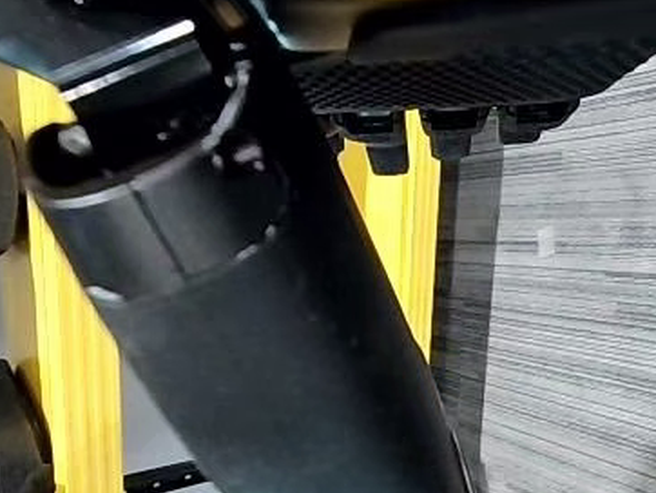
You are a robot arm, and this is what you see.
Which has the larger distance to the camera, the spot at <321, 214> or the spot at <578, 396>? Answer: the spot at <578, 396>
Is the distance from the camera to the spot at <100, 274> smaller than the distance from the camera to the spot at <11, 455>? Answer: yes
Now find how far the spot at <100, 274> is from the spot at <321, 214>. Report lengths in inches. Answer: 1 inch
